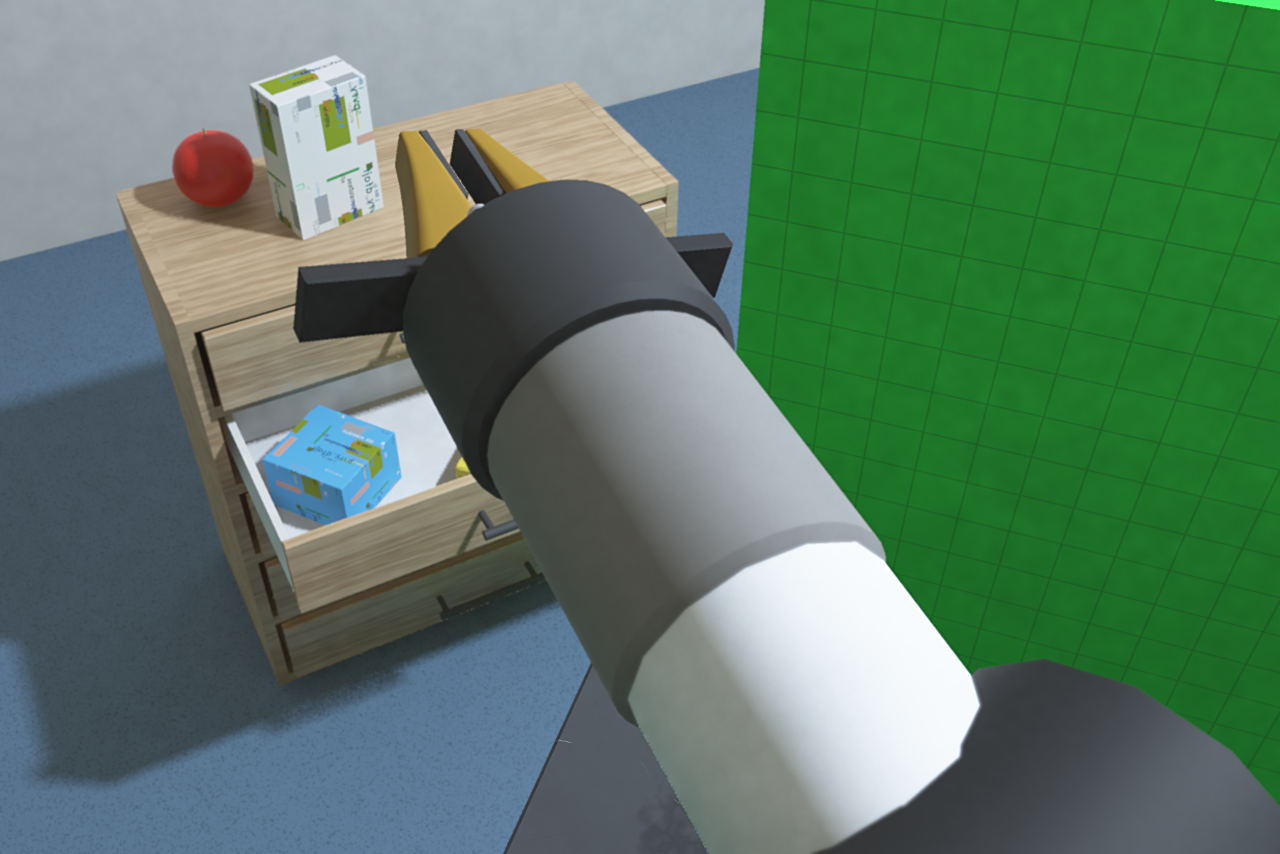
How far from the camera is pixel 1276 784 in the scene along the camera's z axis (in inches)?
36.38

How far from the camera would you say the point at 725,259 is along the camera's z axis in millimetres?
329

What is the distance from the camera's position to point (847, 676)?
0.21m

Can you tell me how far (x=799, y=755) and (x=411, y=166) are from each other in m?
0.18

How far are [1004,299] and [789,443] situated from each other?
533 millimetres

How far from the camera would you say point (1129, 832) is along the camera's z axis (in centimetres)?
18.1

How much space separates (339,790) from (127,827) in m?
0.24

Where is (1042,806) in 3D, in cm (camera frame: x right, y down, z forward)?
(5.7, 5.3, 18.4)

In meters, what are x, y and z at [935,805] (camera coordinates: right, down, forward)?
(0.043, 0.055, 0.189)

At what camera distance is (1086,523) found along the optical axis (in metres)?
0.83

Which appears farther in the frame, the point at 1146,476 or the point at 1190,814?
the point at 1146,476

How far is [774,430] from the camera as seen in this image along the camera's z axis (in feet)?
0.80

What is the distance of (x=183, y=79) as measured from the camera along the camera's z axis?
225.6cm

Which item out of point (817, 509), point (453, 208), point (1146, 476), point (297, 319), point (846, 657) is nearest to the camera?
point (846, 657)

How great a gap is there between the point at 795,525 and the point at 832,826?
5.2 centimetres

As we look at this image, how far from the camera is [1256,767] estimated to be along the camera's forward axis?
3.017ft

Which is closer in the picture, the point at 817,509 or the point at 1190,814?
the point at 1190,814

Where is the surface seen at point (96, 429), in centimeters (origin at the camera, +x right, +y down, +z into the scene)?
(-82.6, 0.4, 198.0)

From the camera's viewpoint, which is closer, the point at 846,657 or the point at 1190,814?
the point at 1190,814

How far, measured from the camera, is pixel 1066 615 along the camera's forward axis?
2.904 feet

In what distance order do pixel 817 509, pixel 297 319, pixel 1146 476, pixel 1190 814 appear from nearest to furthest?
1. pixel 1190 814
2. pixel 817 509
3. pixel 297 319
4. pixel 1146 476

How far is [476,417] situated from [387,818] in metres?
1.34

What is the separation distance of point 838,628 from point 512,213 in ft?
0.38
